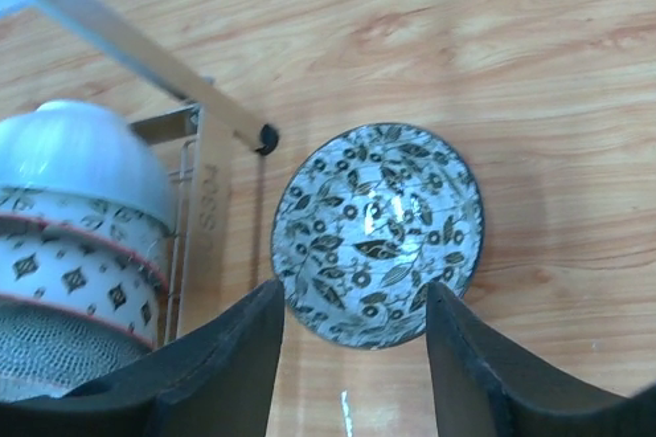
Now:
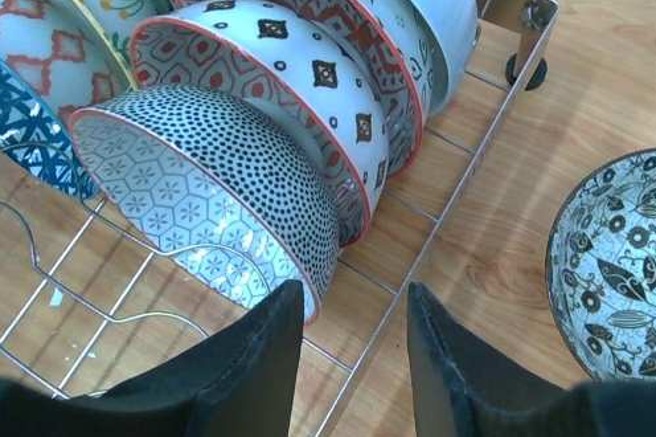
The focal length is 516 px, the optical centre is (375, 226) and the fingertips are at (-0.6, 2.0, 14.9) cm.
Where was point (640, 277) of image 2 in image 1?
[391, 238]
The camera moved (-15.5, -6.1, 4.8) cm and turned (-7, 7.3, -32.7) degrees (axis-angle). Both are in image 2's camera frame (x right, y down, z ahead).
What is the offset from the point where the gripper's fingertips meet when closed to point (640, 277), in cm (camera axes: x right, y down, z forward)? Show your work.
Same point in image 1: (391, 238)
Lens distortion: small
With the camera's turn undone = (391, 238) rotated by (7, -7.3, 32.7) degrees = (337, 166)
Shift in x = 337 - 640 = -303 px
Pixels from centre = 337 - 375 = -38 px
Depth = (focal length × move right - pixels from centre × move ahead) / shift = (516 × (-15.5) - (-38) × 4.8) / (-303) = (-7998 - (-182.4)) / (-303) = -7815.6 / (-303) = 25.8 cm
Right of the camera ≈ 13.4 cm
Down from the camera ≈ 2.5 cm
From the fingertips = (right, down, depth) - fingertips = (13.4, 2.5, 25.8) - (-0.6, 2.0, 14.9) = (14.0, 0.5, 10.9) cm
Between the fingers? no
